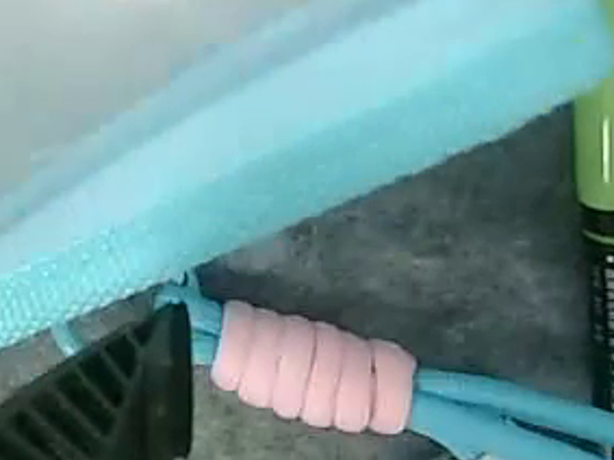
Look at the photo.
Compare the surface at 81,328 with the surface at 124,35: which one is closer to the camera?
Answer:
The surface at 124,35 is closest.
In this picture, how far from the camera is the surface at 159,11?
Answer:
Its depth is about 5.2 inches.
What's the z-distance of the surface at 107,163 from the camera?
Answer:
The depth is 5.5 inches.
Which one's further back, the surface at 137,259 or the surface at 257,285?
Answer:
It would be the surface at 257,285.
What's the range from the camera to the surface at 27,59?
Answer:
The camera is 5.3 inches from the surface at 27,59.
What is the distance between the surface at 107,163 and the surface at 27,59, measured point to point?
Answer:
It's about 0.7 inches.
